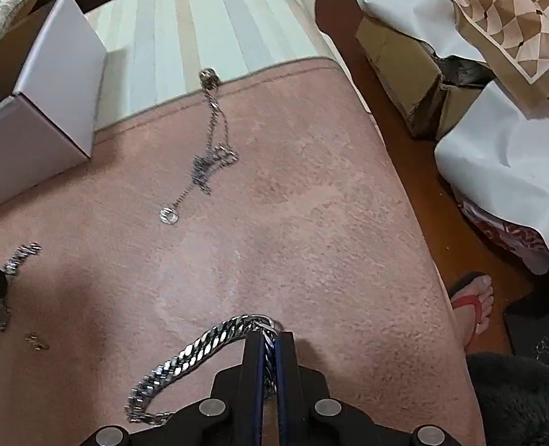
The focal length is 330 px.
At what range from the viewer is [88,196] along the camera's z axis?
0.571 feet

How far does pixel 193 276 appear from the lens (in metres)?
0.148

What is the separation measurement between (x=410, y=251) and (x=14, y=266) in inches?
9.10

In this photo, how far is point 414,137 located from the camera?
65.5 centimetres

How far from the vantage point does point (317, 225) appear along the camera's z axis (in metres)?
0.150

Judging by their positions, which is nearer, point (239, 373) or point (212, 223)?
point (239, 373)

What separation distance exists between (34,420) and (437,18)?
0.801 m

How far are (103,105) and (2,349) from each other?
179mm

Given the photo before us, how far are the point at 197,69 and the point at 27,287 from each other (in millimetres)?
177

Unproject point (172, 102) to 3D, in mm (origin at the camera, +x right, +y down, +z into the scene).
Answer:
(-63, -77, 191)

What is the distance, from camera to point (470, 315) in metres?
0.481

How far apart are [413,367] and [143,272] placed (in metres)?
0.132

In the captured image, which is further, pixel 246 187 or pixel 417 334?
pixel 246 187

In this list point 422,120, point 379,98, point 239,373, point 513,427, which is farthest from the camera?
point 379,98

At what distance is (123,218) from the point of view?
0.541ft

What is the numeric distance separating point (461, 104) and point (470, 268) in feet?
1.002

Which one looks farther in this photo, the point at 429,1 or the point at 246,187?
the point at 429,1

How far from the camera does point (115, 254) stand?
0.517ft

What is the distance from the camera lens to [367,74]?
2.472ft

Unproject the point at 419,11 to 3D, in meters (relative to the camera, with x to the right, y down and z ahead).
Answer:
(0.281, -0.422, 0.506)

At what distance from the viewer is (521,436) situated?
0.111 m

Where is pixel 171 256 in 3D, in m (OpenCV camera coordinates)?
(-0.050, 0.015, 0.153)

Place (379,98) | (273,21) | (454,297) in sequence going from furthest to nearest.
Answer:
1. (379,98)
2. (454,297)
3. (273,21)
